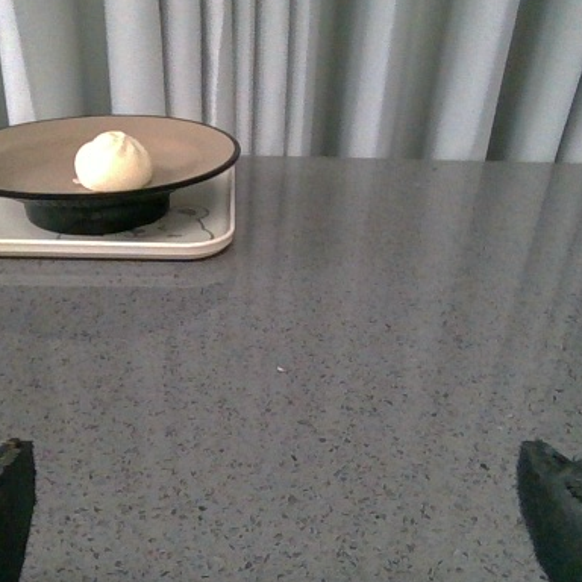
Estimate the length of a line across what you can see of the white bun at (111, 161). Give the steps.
Real size ≈ 5.7 cm
Edges: (75, 161), (150, 161)
Apparent size = 150 - 75 = 75 px
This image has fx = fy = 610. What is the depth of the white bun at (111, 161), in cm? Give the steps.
Depth = focal length · real size / apparent size = 610 · 5.7 / 75 = 46.4 cm
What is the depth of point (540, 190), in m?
0.573
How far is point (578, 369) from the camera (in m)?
0.309
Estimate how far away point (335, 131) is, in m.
0.672
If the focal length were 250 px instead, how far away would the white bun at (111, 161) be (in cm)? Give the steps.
Depth = focal length · real size / apparent size = 250 · 5.7 / 75 = 19.0 cm
